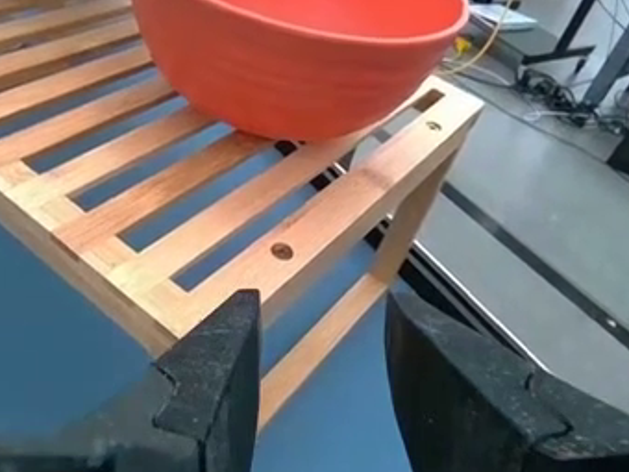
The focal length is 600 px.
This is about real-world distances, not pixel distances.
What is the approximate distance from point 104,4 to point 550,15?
3759 millimetres

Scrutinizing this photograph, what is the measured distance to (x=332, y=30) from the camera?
0.34 metres

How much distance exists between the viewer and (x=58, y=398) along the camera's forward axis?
33.6cm

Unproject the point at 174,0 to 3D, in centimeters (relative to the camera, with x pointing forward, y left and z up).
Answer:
(22.1, 5.3, 8.9)

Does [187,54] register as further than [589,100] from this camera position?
No

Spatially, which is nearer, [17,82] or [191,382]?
[191,382]

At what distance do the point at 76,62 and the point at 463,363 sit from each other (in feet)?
0.92

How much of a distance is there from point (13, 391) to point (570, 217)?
7.576ft

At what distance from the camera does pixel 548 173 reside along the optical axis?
8.348 feet

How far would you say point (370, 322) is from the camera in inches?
17.75

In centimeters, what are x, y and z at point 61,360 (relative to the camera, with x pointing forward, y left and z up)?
(35.5, 15.2, -7.5)

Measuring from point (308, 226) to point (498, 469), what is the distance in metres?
0.18

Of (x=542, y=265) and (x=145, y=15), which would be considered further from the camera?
(x=542, y=265)

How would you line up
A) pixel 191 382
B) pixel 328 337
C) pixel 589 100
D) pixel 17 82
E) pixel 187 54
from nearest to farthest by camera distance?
pixel 191 382 < pixel 187 54 < pixel 17 82 < pixel 328 337 < pixel 589 100

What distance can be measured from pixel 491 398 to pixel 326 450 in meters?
0.32

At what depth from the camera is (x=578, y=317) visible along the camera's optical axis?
75.88 inches

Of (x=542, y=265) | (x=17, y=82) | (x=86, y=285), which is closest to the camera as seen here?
(x=86, y=285)

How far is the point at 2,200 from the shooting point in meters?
0.21

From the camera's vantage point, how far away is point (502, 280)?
1.96 m

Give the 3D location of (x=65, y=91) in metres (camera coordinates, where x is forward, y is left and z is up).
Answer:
(0.266, 0.114, 0.066)

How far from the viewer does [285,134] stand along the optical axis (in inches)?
10.19

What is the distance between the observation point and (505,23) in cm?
325.0

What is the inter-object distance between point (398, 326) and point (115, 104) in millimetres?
210
